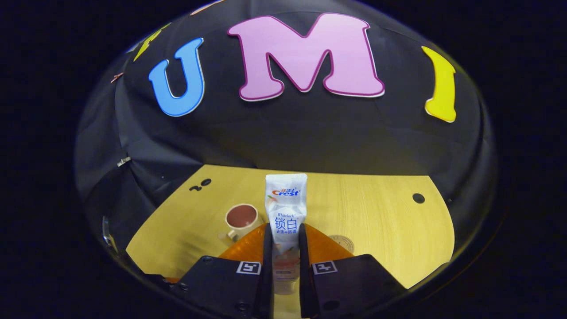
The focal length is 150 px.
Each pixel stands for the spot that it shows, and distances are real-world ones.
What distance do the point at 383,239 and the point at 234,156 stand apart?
59.9 centimetres

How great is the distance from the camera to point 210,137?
1.562ft

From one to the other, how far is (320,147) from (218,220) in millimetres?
412

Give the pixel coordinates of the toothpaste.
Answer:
(285, 208)

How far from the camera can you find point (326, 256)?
7.6cm

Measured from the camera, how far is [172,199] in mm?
454

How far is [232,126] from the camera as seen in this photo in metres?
0.420

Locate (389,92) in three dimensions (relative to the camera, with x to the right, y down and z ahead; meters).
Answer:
(0.266, -0.202, 0.241)

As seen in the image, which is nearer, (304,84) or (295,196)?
(295,196)

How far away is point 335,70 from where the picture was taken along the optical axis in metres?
0.241

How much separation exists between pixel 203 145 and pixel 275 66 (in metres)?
0.445

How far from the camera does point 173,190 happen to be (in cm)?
60.0

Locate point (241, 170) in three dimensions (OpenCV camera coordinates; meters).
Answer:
(-0.183, 0.036, 0.596)

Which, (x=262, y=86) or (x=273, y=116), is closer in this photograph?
(x=262, y=86)

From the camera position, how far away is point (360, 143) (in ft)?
1.257

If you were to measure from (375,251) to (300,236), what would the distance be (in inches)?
11.54

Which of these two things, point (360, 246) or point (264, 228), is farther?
point (360, 246)

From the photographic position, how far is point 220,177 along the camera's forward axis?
0.569 metres
